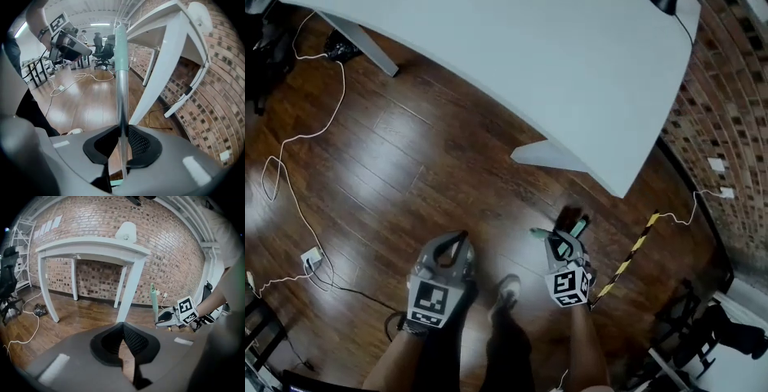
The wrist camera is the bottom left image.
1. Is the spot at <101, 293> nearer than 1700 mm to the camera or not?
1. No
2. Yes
2
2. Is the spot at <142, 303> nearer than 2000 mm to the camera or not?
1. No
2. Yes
2
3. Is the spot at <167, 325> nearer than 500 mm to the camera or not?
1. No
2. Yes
2
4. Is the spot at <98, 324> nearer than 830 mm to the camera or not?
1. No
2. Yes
2
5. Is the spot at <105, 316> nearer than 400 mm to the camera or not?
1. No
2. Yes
1
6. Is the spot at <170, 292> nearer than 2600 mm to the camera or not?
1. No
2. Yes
2
